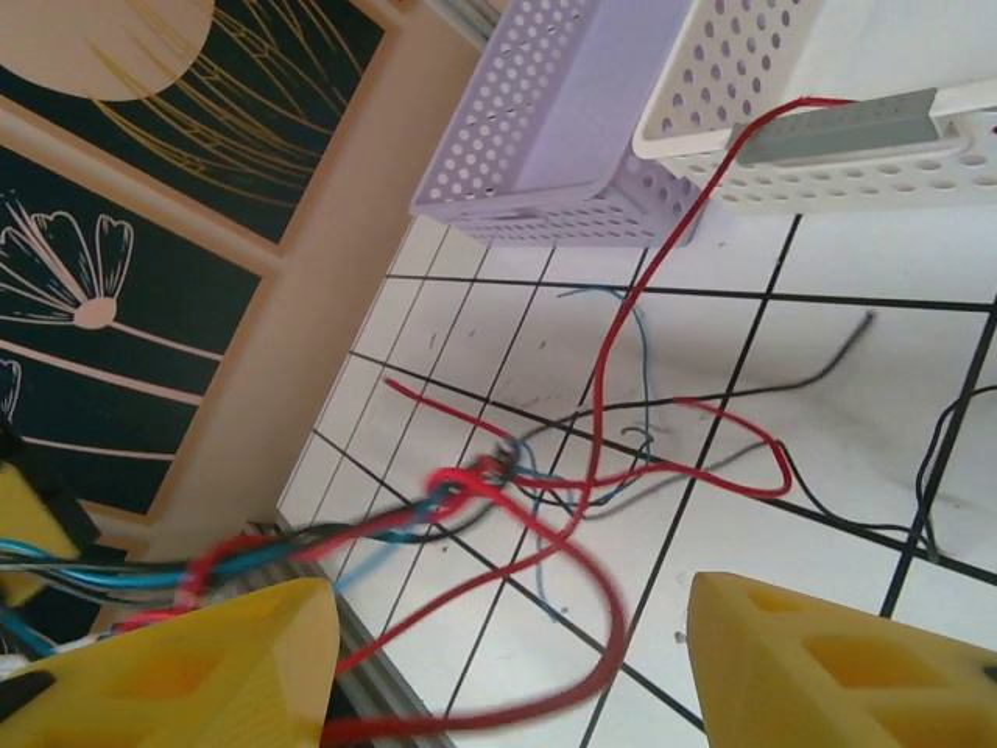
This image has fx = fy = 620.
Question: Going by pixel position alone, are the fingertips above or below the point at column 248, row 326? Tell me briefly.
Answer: In the photo, the fingertips are below the point at column 248, row 326.

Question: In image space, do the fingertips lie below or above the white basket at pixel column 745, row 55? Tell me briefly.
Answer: In the image, the fingertips are below the white basket at pixel column 745, row 55.

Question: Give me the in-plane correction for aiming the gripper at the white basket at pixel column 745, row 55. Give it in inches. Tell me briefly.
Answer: 5.4 inches right and 3.3 inches up, then it's aligned.

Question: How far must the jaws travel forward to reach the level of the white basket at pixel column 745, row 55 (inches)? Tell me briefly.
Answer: Close to 12.7 inches.

